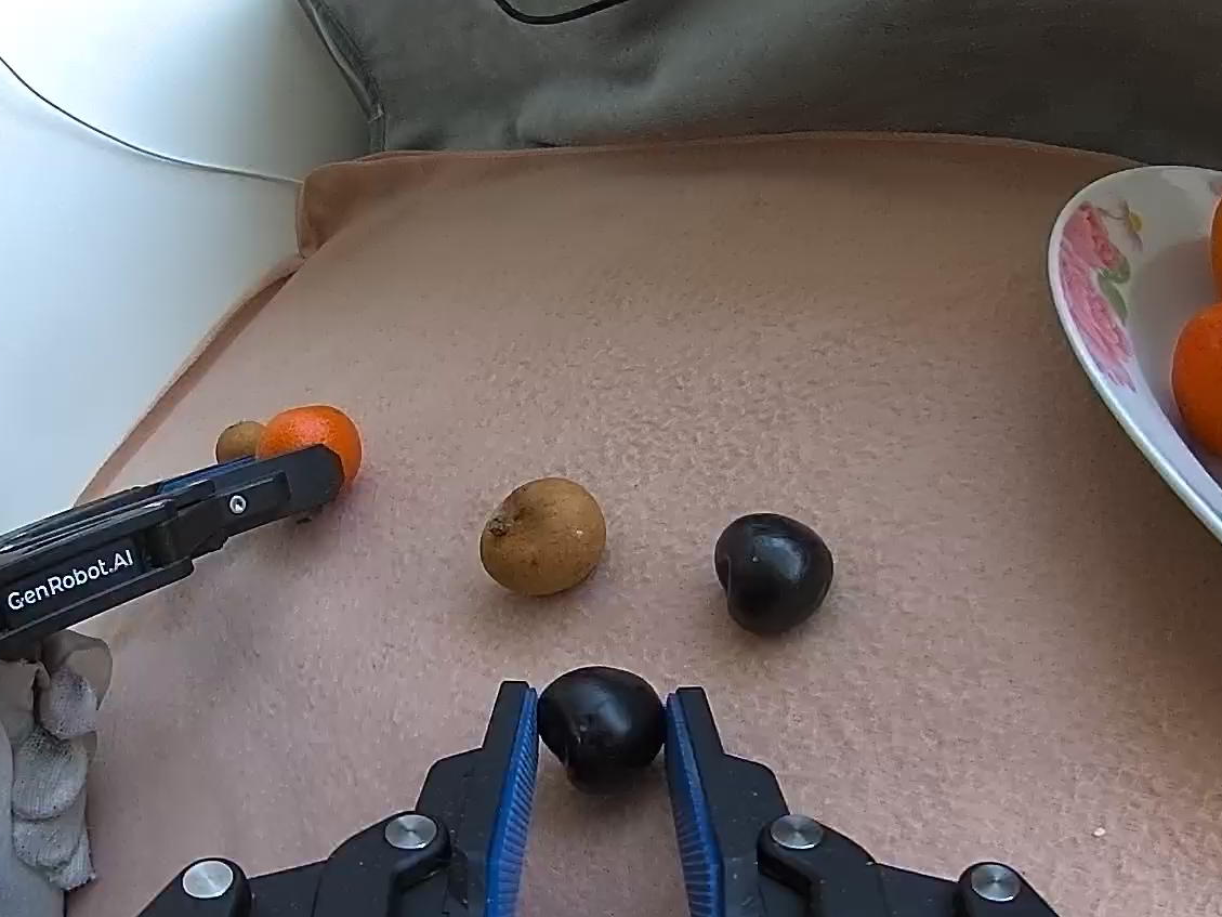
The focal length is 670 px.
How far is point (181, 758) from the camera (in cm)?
17.2
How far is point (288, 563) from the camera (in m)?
0.21
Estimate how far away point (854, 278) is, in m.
0.19
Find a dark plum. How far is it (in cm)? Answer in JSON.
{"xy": [773, 572], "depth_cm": 12.6}
